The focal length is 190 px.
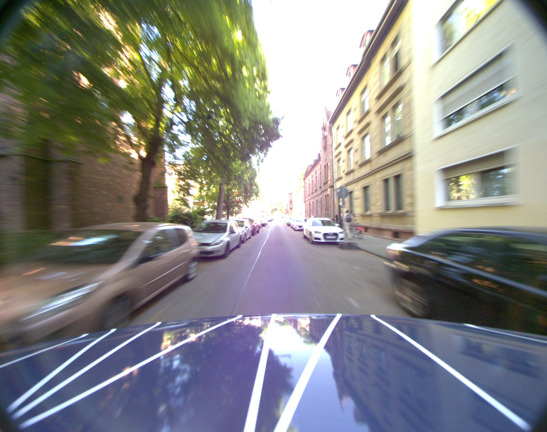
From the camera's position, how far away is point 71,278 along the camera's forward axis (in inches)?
101

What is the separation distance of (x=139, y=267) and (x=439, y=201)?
949cm

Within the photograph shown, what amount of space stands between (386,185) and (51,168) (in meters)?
19.5

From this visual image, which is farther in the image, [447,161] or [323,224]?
[323,224]

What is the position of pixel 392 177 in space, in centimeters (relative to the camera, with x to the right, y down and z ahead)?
(625, -217, 1015)

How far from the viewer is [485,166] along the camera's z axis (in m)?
5.78

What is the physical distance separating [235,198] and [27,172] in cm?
2274

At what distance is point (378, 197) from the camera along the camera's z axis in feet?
38.3

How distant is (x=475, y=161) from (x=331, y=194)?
15.5 meters

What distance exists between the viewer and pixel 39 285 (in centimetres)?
236

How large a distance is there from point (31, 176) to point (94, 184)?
365 cm

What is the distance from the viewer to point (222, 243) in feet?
24.1

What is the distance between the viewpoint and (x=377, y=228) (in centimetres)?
1166

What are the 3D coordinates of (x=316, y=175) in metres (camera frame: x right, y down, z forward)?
(6.68, -6.77, 30.47)

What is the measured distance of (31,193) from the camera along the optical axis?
34.4 feet

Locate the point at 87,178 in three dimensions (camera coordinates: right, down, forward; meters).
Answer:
(-13.22, -2.78, 13.54)

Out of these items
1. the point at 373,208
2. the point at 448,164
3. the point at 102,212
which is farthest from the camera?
the point at 102,212

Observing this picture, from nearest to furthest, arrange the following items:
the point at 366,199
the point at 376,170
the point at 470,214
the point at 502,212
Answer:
1. the point at 502,212
2. the point at 470,214
3. the point at 376,170
4. the point at 366,199

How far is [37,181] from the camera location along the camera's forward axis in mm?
10762

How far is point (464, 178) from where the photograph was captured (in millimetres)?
6422

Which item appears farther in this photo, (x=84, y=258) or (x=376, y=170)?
(x=376, y=170)

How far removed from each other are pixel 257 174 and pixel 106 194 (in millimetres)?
13956

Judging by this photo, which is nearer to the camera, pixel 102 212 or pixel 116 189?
pixel 102 212
